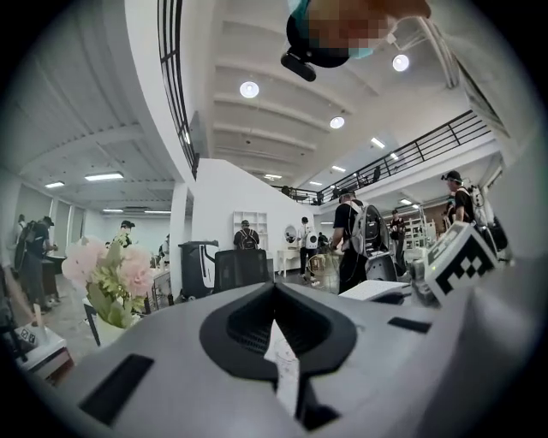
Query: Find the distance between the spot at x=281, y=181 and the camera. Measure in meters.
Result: Approximately 10.40 metres.
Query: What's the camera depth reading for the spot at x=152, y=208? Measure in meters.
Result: Approximately 4.38 metres.
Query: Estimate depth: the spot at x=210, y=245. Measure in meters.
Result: Approximately 2.30 metres.
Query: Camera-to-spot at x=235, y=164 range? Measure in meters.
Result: Approximately 8.45 metres.
